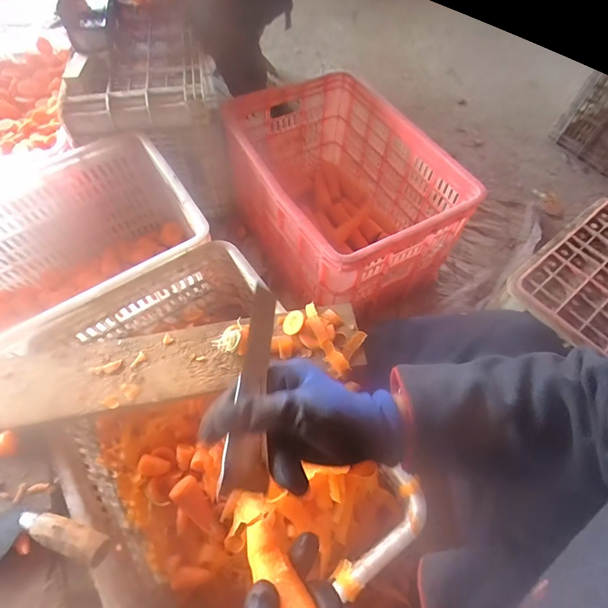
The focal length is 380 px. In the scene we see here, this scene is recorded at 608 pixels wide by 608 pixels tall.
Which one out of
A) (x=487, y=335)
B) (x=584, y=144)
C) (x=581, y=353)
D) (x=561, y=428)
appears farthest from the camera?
(x=584, y=144)

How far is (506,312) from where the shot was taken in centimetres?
43.6

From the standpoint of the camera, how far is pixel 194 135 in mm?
851

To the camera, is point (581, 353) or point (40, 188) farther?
point (40, 188)

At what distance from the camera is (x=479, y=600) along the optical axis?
13.19 inches

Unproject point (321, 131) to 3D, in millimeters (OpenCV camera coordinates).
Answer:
(47, -463, 1025)

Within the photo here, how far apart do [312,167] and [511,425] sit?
92.5 cm

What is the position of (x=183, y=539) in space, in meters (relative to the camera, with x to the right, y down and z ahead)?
(-0.173, 0.339, 0.547)

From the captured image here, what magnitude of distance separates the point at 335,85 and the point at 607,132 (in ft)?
2.774

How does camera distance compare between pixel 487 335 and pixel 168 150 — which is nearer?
pixel 487 335

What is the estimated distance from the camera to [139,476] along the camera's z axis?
1.832 feet

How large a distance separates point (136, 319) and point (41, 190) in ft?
1.113

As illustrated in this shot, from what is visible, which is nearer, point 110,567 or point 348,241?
point 110,567

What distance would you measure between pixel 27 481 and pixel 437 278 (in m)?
0.877

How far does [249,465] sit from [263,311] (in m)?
0.122

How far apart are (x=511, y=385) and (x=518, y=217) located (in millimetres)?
978

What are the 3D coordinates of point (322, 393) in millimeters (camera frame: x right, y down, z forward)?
(15, 70, 299)

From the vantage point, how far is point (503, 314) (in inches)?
17.11

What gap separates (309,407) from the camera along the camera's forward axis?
280 millimetres

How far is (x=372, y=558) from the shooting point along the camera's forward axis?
42.8cm

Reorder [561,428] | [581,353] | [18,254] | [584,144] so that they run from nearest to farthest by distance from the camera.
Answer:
1. [561,428]
2. [581,353]
3. [18,254]
4. [584,144]

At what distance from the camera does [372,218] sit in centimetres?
102.5

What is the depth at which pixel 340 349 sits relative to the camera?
53.4 cm
